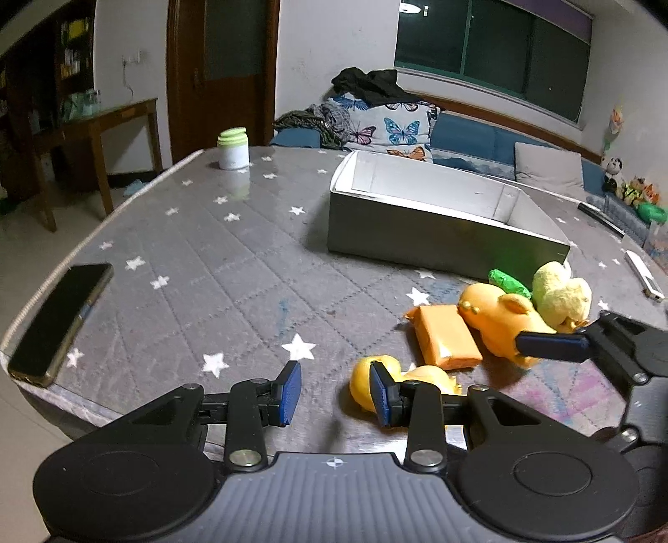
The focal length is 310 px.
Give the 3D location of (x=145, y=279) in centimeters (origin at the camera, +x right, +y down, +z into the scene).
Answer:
(-19.9, -1.4, 28.0)

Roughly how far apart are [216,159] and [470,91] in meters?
2.350

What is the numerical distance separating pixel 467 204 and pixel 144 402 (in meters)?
0.486

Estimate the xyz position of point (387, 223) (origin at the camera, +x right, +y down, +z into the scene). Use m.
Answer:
(0.050, -0.069, 0.298)

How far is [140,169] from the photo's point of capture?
2095 millimetres

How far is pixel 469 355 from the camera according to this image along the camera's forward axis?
8.58 inches

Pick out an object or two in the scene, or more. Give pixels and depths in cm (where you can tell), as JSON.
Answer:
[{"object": "black smartphone", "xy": [59, 318]}, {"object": "green lid", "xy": [233, 135], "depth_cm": 51.3}]

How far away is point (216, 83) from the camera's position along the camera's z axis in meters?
1.824

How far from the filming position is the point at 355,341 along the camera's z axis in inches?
9.59

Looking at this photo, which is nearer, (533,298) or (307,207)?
(533,298)

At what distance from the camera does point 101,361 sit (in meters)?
0.198

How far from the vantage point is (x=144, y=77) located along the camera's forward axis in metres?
1.585

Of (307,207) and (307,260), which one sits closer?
(307,260)

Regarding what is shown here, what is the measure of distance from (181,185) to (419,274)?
0.432 metres

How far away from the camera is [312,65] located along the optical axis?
64.50 inches

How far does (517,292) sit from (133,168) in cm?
285.8

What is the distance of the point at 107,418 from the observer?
0.537ft

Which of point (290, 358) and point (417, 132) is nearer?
point (290, 358)
